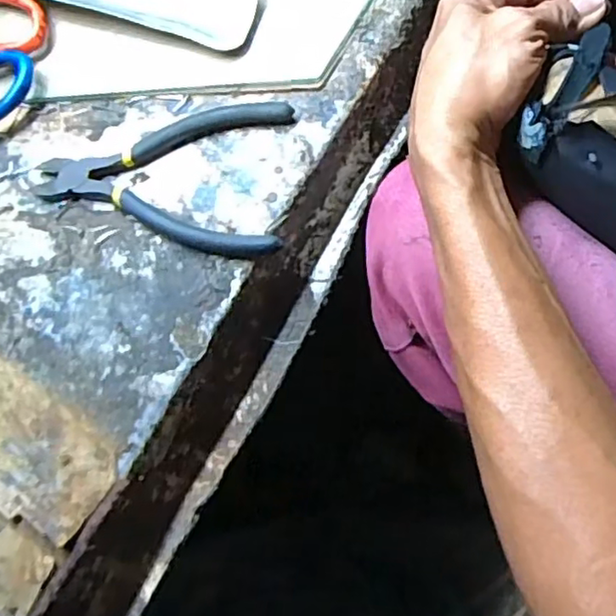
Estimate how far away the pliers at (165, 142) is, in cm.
35.7
